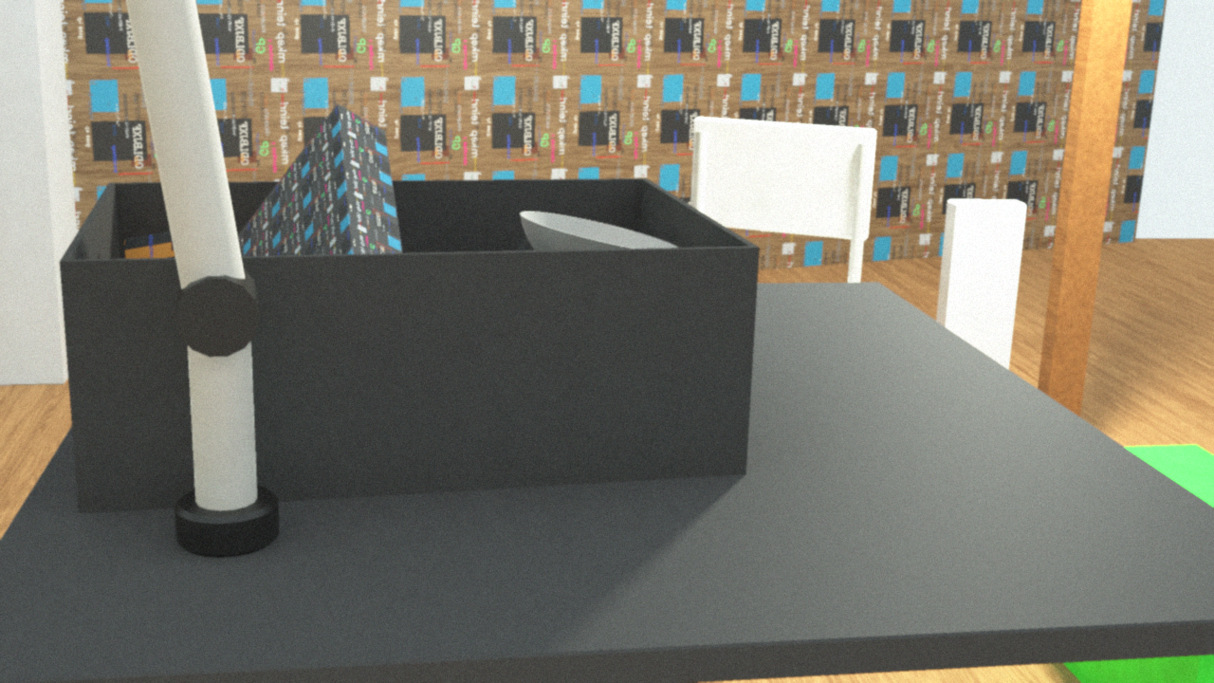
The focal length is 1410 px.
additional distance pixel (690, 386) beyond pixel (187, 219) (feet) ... 0.8
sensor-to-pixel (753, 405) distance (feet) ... 5.1
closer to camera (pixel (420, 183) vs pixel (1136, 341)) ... pixel (420, 183)
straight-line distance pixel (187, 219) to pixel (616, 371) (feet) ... 1.3
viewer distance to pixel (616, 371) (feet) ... 4.2
